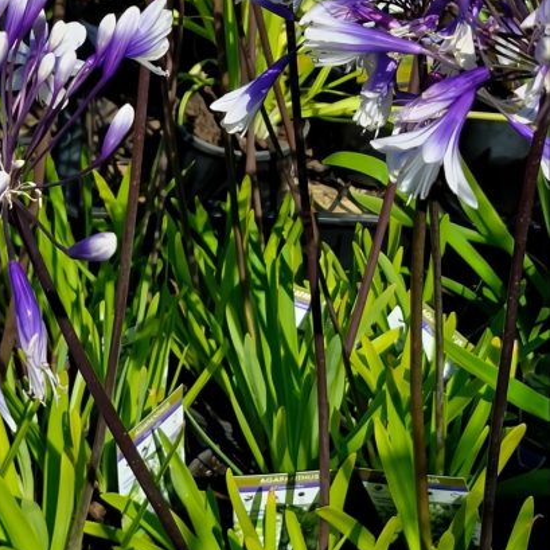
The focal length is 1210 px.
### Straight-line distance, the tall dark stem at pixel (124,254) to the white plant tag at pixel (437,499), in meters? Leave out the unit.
0.334

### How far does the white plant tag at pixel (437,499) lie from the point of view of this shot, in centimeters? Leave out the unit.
94.6

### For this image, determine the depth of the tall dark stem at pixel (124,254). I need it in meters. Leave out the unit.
0.833

